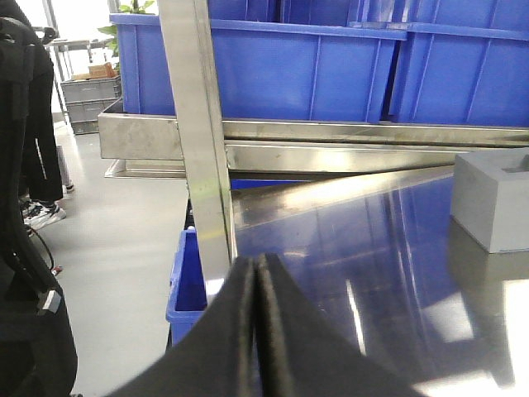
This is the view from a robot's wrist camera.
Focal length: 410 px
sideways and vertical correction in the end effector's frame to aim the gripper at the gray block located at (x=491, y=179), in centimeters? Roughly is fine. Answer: 24 right; 8 down
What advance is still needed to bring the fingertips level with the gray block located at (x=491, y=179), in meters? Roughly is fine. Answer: 0.27
